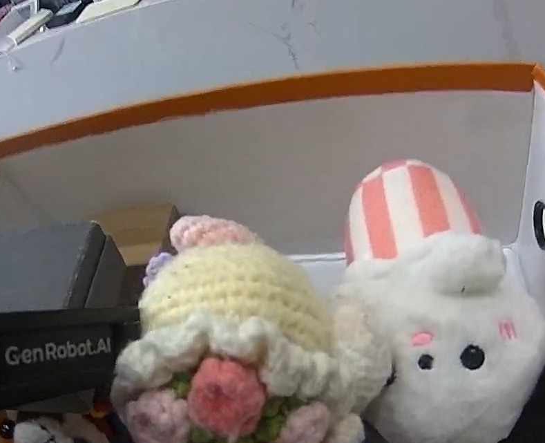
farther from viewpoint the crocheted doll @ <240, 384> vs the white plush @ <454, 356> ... The white plush
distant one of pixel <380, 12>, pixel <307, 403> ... Pixel <380, 12>
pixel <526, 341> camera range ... 0.132 m
